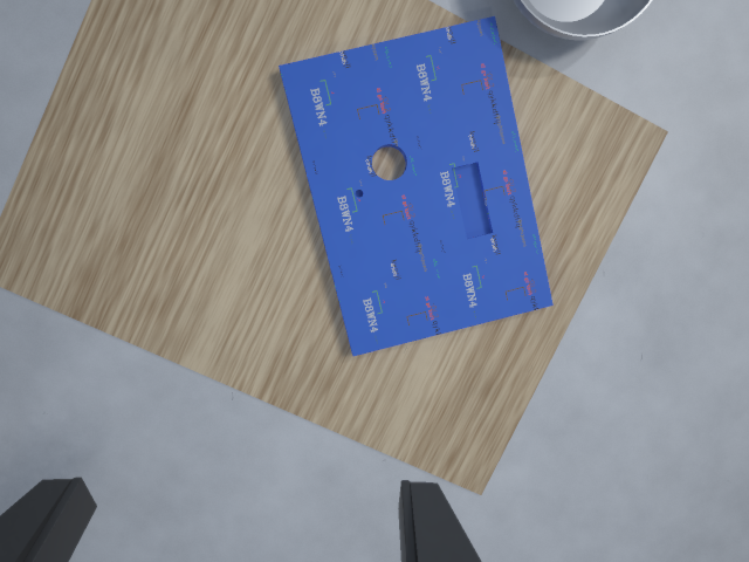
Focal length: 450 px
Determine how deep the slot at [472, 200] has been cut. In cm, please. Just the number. 0.4
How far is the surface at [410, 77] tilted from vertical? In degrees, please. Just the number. 90
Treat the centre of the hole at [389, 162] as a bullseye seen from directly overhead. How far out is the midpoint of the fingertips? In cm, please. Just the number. 12.1
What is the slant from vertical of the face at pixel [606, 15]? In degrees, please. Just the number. 53
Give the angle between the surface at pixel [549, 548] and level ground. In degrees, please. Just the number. 0
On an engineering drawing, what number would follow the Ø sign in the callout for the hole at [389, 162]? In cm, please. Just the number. 2.3
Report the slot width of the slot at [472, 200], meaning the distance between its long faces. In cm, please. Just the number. 1.8
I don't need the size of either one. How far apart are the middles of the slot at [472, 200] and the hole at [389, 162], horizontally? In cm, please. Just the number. 6.1
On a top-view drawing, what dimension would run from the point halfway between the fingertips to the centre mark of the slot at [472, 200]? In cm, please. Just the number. 13.7
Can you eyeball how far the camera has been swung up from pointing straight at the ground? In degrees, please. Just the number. 7
